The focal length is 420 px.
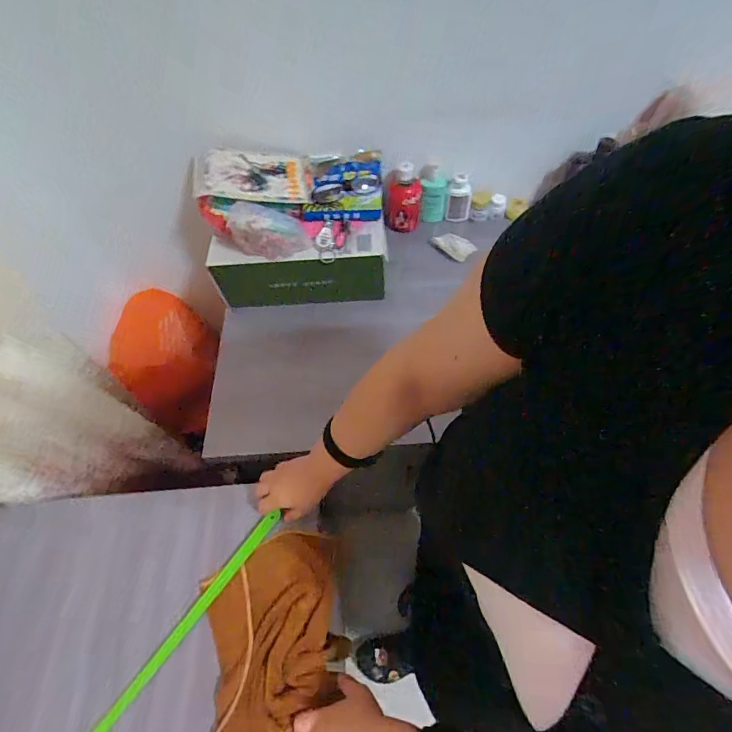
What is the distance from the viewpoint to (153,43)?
2.084 ft

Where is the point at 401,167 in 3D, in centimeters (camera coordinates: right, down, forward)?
(6.9, -38.4, 82.1)

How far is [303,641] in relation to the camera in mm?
545

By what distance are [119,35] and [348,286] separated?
1.683ft

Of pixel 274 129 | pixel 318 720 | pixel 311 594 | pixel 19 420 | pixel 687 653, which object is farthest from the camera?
pixel 274 129

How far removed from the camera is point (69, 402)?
0.667m

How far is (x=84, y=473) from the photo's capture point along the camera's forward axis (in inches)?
31.10

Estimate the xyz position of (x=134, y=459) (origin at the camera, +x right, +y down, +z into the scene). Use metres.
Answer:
(-0.475, 0.192, 0.868)

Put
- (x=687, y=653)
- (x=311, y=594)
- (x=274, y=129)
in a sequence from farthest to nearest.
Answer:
1. (x=274, y=129)
2. (x=311, y=594)
3. (x=687, y=653)

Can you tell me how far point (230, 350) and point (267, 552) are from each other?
37.4 centimetres

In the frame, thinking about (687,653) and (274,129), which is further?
(274,129)

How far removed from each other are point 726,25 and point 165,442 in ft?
3.884

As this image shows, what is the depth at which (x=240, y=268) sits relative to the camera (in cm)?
77.0

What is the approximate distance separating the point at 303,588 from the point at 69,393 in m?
0.463

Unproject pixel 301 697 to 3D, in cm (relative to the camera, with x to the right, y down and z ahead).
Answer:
(-7.8, 40.2, 51.3)

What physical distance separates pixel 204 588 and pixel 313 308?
503 mm

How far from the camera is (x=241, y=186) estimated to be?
744mm

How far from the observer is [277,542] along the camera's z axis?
60.4 centimetres

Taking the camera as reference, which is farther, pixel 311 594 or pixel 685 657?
pixel 311 594

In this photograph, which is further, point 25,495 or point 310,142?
point 310,142

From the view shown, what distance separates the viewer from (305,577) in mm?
580

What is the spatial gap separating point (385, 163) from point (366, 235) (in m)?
0.167

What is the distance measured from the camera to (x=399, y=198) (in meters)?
0.862
